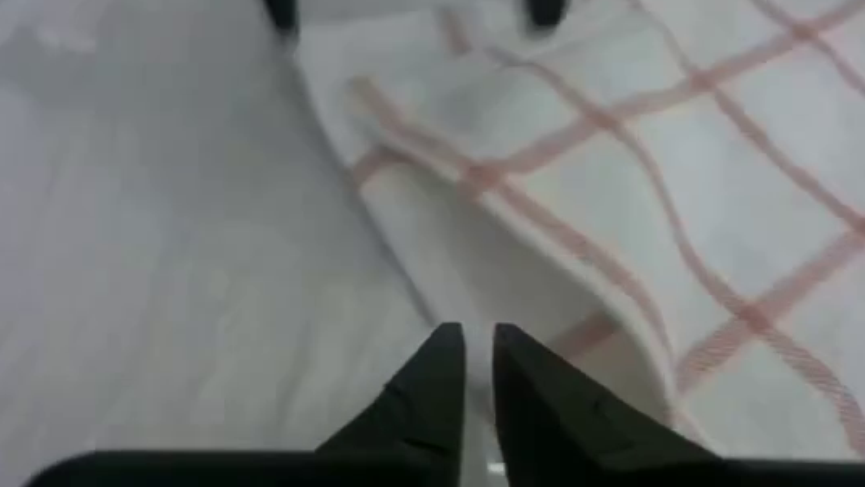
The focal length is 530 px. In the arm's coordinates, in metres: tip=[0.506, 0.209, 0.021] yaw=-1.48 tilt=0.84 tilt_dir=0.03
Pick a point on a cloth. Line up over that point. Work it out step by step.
Cloth: pixel (651, 178)
Where the gripper would land: (470, 362)
Offset right in the picture ≈ 0.053 m
Offset up in the picture ≈ 0.053 m
Picture right, in the arm's axes = (cos(yaw), sin(yaw)) = (cos(-1.48), sin(-1.48)) = (0.091, -0.996)
Picture up, in the arm's axes = (-sin(yaw), cos(yaw)) = (0.996, 0.091)
Move = offset right · picture right + offset up · picture up = 0.053 · (0.091, -0.996) + 0.053 · (0.996, 0.091) = (0.058, -0.048) m
New position = tip + move = (0.506, 0.209) + (0.058, -0.048) = (0.564, 0.161) m
Length of the move = √(0.058² + (-0.048)²) = 0.075 m
Lined up to begin with (within 0.02 m)? 0.075 ≥ 0.02, so no
